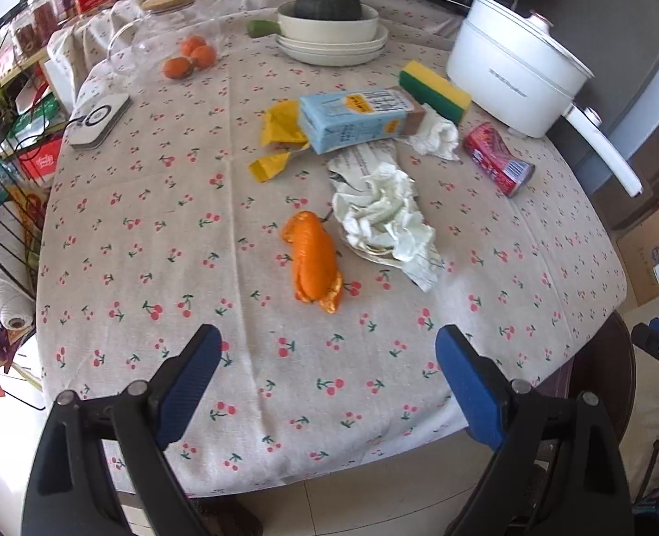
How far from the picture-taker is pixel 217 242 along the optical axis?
0.214 meters

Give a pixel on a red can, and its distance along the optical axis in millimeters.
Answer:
(498,156), 249 millimeters

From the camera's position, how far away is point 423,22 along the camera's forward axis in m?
0.381

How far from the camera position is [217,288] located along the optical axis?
200mm

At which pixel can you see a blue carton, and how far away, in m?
(354, 119), 0.217 m

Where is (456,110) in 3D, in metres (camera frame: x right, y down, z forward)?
(0.140, -0.170, 0.254)

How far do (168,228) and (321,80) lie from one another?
0.273 metres

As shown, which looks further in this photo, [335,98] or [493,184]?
[493,184]

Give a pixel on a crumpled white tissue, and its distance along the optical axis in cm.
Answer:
[382,219], 19.9 cm

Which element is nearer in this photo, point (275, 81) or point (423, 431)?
point (423, 431)

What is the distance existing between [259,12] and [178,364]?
1.700 feet

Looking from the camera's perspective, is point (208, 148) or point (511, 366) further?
point (208, 148)

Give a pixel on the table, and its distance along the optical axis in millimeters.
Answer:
(122,284), 186 millimeters

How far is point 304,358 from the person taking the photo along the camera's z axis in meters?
0.191

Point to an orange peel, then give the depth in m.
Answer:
(315, 261), 0.194 m

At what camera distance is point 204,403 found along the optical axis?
0.166m

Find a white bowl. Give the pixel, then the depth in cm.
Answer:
[329,27], 26.8 cm

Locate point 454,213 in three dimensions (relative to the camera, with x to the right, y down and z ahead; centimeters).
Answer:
(11.7, -5.0, 24.6)

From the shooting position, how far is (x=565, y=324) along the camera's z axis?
0.704ft

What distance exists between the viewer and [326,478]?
407 millimetres

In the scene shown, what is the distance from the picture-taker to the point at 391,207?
20.3cm

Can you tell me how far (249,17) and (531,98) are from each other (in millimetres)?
464

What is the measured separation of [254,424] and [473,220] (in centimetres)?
25.3
